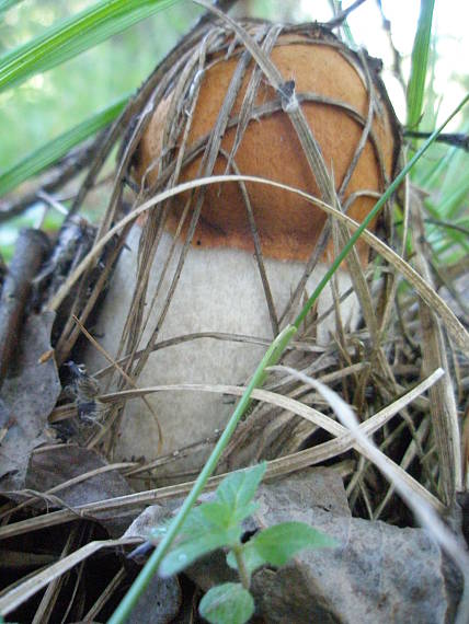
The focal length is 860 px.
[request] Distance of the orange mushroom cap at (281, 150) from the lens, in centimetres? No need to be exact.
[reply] 19
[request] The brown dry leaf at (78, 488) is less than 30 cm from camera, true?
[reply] Yep.
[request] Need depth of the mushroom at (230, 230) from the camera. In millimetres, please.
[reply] 198
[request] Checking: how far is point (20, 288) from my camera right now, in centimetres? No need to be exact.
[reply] 22
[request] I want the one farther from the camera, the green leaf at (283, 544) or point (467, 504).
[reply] point (467, 504)
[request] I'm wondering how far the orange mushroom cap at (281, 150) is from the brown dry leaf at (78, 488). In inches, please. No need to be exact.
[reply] 3
